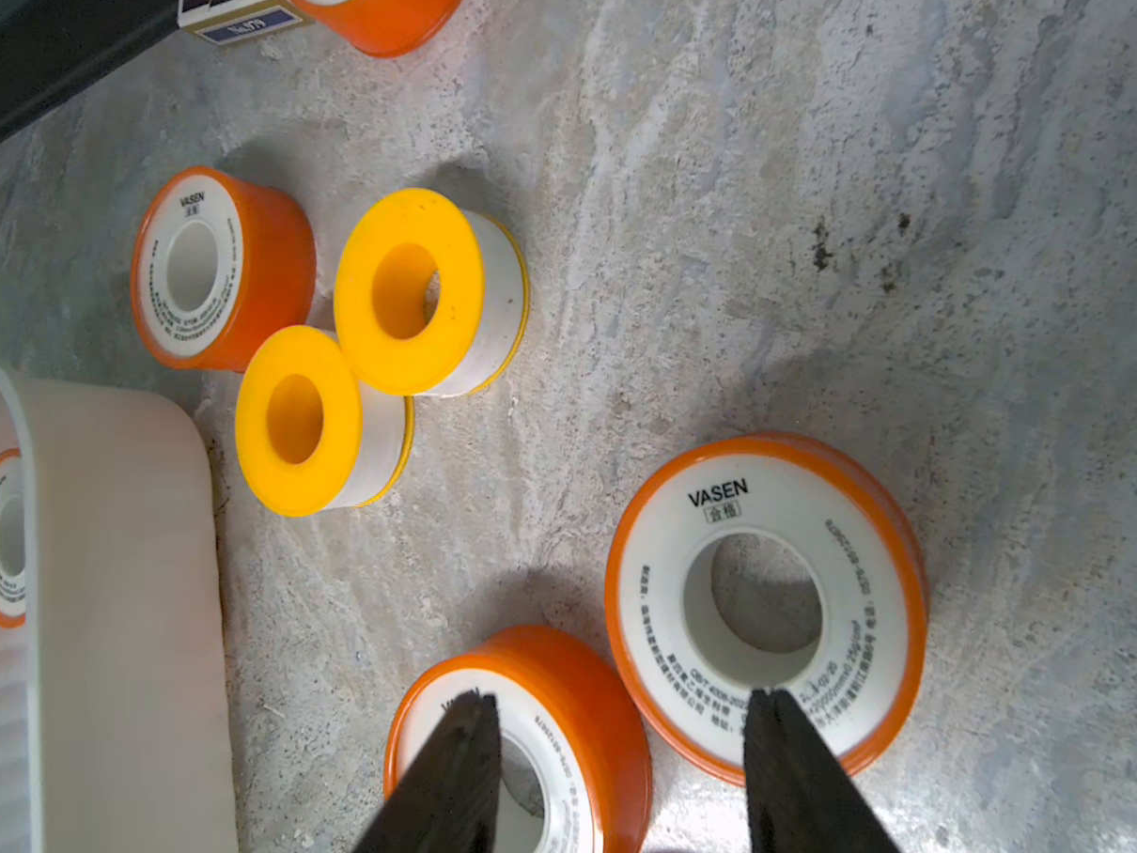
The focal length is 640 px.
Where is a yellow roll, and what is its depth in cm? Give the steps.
Position in the image: (323, 436)
Endpoints: (245, 375), (385, 493)
Span in pixels = sqrt((385 - 245)^2 + (493 - 375)^2) = 183 px
Physical span: about 5.9 cm
Depth = focal length * physical span / span in pixels = 640 * 5.9 / 183 = 20.6 cm
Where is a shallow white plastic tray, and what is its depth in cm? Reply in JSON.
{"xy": [54, 820], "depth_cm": 18.7}
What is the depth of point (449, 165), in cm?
20.8
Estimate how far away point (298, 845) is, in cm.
22.0
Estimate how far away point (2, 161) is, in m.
0.338
